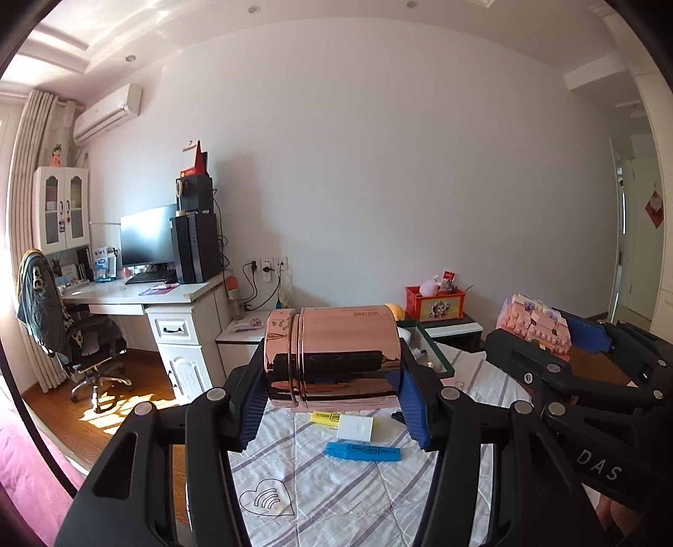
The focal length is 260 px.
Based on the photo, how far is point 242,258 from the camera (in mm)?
1545

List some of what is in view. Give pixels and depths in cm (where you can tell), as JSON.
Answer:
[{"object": "shiny rose-gold canister", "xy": [336, 358], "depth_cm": 9.0}, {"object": "blue marker", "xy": [363, 451], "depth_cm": 28.6}, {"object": "chair", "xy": [63, 324]}, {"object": "yellow highlighter", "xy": [326, 417], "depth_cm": 36.0}, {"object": "dark open box", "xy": [428, 349], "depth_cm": 50.4}, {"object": "striped bedsheet", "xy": [336, 483], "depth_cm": 24.3}]

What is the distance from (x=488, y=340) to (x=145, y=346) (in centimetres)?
239.3

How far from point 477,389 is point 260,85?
1.883 m

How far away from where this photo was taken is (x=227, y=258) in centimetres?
154.5

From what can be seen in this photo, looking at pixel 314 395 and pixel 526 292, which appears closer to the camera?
pixel 314 395

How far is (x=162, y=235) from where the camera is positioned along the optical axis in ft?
4.430

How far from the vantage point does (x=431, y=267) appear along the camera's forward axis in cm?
156.5

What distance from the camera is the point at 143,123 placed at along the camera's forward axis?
4.381 feet

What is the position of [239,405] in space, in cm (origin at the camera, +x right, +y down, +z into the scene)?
(-2.8, 4.0, 7.0)

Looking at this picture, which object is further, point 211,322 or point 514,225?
point 514,225

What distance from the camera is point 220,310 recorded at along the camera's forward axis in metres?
1.348

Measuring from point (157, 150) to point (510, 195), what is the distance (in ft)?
8.381

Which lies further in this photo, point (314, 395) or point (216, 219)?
point (216, 219)

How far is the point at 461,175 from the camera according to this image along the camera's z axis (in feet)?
4.742

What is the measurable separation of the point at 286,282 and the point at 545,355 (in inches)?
60.59

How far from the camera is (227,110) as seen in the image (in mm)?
1354

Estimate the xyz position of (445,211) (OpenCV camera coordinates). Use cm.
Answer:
(73.2, -41.4, 149.4)
